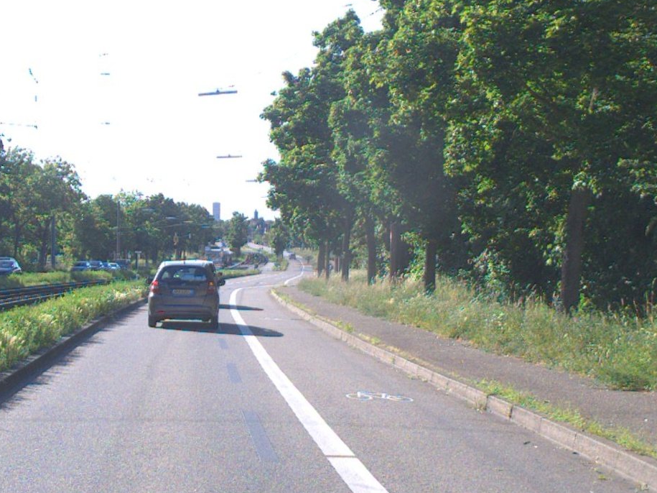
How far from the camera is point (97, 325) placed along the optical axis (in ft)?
82.3

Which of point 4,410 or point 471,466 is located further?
point 4,410

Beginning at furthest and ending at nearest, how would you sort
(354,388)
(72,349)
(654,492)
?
(72,349), (354,388), (654,492)

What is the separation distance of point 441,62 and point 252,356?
18.7 feet

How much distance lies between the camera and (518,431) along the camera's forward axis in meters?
11.3

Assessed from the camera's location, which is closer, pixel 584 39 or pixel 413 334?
pixel 584 39

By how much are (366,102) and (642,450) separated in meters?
22.2

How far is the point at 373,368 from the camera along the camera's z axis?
17844 millimetres

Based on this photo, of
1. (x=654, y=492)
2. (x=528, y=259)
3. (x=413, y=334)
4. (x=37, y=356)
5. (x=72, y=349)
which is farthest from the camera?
(x=528, y=259)

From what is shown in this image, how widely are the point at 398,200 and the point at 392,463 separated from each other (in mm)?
21650

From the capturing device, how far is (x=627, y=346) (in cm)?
1590

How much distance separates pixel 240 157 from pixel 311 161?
29.6 m

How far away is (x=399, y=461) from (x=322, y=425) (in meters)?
1.96

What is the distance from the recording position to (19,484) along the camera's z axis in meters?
7.62

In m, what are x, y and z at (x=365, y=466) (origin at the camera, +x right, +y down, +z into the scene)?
(0.27, 1.59, 8.85)

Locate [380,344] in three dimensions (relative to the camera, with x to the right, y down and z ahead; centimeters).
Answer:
(93, 171, 2143)

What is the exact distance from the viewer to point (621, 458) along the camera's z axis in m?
9.50

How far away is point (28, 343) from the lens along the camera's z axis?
54.5 feet

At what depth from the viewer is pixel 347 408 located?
12326 millimetres

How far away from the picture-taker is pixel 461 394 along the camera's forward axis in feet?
47.6

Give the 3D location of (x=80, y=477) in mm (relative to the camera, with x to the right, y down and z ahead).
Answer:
(-1718, 1531, 7915)

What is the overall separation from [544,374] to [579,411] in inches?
176

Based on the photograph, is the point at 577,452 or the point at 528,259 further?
the point at 528,259
